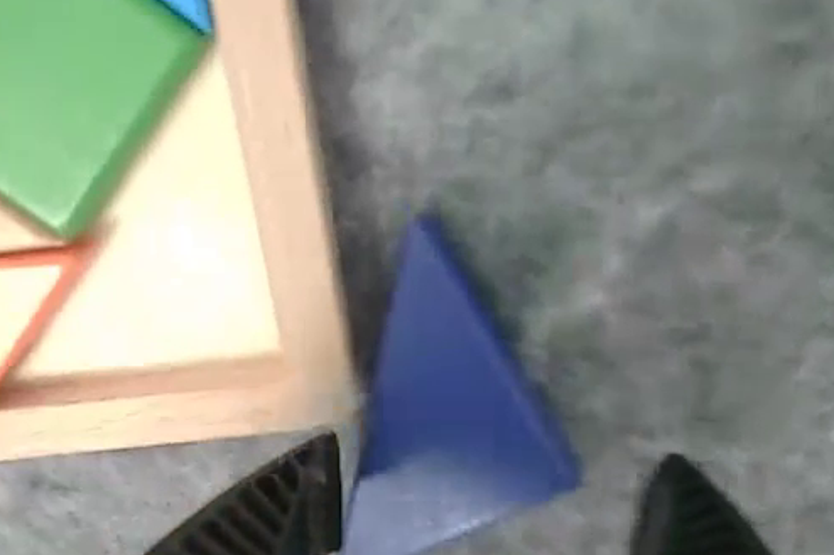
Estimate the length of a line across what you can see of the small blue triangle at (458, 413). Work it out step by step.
Real size: about 3.3 cm
Edge pixels: (370, 396), (561, 434)
Apparent size = sqrt((561 - 370)^2 + (434 - 396)^2) = 195 px
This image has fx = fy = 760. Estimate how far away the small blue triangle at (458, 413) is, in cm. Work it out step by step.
Depth = focal length * real size / apparent size = 760 * 3.3 / 195 = 12.9 cm
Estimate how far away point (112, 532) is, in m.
0.15
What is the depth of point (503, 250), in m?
0.12
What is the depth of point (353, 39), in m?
0.11
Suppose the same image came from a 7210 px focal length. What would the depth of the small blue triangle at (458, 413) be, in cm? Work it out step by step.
Depth = focal length * real size / apparent size = 7210 * 3.3 / 195 = 122.0 cm
